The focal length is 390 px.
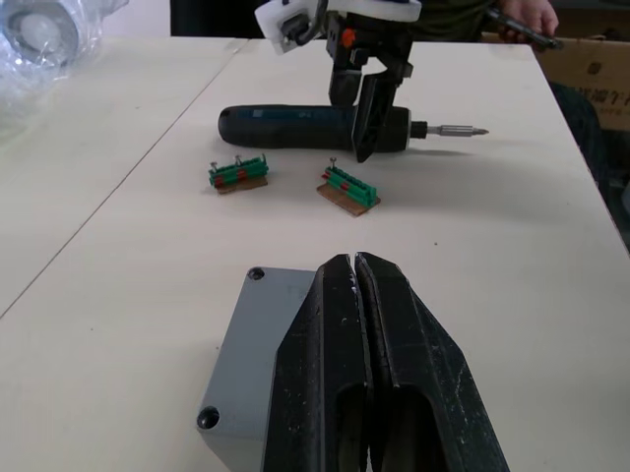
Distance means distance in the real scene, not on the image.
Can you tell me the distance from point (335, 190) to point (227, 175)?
0.087 m

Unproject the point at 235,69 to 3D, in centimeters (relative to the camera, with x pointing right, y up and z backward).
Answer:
(-10.5, 21.4, -48.7)

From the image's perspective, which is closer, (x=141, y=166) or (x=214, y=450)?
(x=214, y=450)

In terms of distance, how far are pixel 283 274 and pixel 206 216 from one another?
133 millimetres

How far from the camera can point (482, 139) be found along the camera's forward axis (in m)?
0.357

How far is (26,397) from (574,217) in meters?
0.367

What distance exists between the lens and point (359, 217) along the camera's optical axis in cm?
28.8

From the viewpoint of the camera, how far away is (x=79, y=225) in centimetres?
29.0

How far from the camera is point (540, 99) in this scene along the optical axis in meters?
0.410

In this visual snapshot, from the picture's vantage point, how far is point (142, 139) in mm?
373

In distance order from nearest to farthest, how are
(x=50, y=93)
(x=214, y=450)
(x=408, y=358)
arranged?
(x=408, y=358) → (x=214, y=450) → (x=50, y=93)

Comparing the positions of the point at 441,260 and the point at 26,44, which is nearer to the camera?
the point at 441,260

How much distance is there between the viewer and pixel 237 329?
0.536 feet

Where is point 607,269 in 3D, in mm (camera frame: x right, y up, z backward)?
(187, -21, -246)

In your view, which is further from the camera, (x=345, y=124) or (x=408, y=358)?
(x=345, y=124)

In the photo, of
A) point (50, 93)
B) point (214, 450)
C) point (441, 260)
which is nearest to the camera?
point (214, 450)

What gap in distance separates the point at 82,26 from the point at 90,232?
14.82 inches

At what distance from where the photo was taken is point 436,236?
0.893 feet

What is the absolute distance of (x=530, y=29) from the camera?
0.797m

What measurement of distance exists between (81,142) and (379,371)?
0.411m

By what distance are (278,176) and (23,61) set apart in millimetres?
366

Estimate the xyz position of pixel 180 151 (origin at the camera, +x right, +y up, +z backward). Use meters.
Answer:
(-0.128, 0.079, -0.355)

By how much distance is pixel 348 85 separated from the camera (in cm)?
30.4
